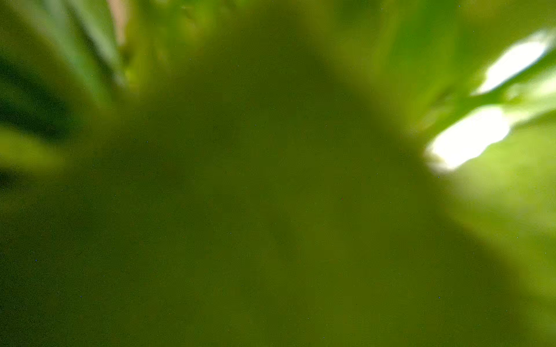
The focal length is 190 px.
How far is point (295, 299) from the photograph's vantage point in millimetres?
53

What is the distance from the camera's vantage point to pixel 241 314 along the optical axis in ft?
0.168

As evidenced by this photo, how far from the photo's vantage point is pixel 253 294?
0.175ft

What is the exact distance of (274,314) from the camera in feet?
0.169

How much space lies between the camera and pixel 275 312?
0.052 m

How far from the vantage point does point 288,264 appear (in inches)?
2.25

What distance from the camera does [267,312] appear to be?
2.03 inches

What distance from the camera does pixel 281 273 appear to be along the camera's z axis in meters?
0.056
